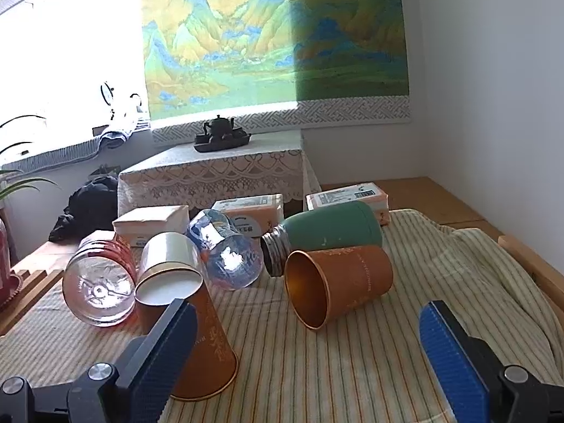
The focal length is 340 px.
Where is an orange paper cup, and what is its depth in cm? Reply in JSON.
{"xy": [328, 283], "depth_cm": 26.5}
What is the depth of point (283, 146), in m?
1.227
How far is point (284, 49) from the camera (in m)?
1.642
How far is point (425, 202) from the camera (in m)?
1.496
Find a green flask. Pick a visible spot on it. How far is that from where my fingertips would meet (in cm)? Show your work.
Where the fingertips would meet: pixel (310, 305), depth ≈ 12.9 cm
Green flask: pixel (349, 224), depth ≈ 35.9 cm
Forward = object depth - fingertip depth = 35.9 - 12.9 = 23.0 cm
Right of the fingertips ≈ 4.4 cm
Down from the fingertips ≈ -2.3 cm
Distance = √(forward² + right² + down²) = √(23.0² + 4.4² + (-2.3)²) = 23.5 cm
